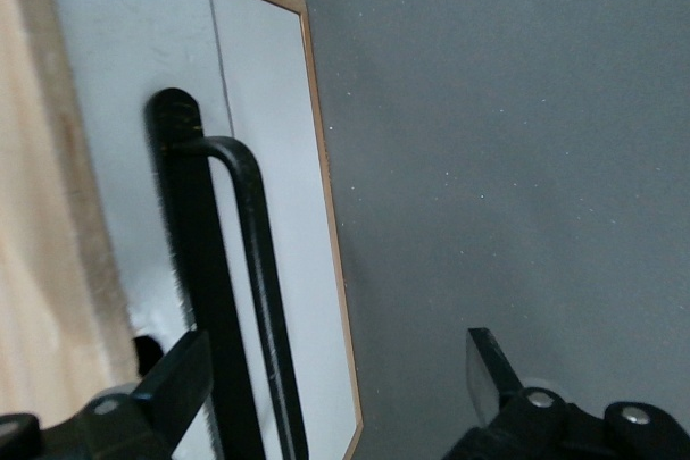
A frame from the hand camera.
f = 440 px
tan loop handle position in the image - tan loop handle not visible
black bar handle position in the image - (256, 278)
